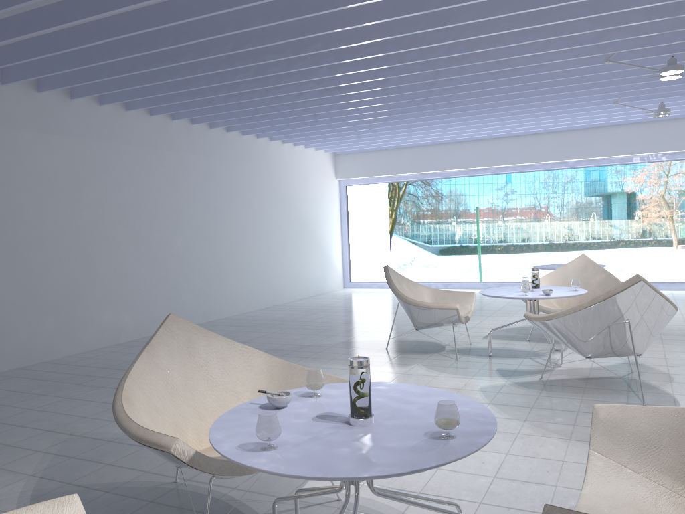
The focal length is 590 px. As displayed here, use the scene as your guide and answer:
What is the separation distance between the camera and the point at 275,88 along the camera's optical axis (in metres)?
5.93

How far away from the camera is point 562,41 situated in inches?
186

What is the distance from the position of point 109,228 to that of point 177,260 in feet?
3.50

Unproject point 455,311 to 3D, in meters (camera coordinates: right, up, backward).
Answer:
(0.90, -0.43, -4.68)

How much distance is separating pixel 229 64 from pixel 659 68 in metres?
4.03

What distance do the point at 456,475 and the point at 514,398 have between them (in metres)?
1.23

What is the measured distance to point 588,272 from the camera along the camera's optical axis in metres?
5.65

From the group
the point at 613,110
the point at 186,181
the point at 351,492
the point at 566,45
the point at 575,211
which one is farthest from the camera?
the point at 575,211

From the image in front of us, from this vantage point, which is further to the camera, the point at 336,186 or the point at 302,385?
the point at 336,186

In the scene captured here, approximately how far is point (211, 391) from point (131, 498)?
0.56 meters

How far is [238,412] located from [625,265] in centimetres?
1004

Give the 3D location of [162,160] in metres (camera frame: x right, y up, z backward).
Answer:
(-2.08, 1.11, -6.83)

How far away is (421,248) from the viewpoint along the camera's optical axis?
1201 cm

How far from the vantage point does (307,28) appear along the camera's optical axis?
416 centimetres

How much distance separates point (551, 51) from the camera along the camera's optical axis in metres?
4.79

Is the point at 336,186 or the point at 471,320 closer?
the point at 471,320

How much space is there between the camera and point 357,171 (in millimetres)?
10591

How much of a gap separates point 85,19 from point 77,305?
9.91ft

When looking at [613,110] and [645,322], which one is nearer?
[645,322]

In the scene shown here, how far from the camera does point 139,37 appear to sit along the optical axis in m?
4.39

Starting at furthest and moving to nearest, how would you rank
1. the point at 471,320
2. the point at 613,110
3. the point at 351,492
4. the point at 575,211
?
the point at 575,211 > the point at 613,110 > the point at 471,320 > the point at 351,492

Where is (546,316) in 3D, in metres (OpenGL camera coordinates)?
(1.29, -0.38, -3.76)

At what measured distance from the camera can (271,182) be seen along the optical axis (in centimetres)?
888
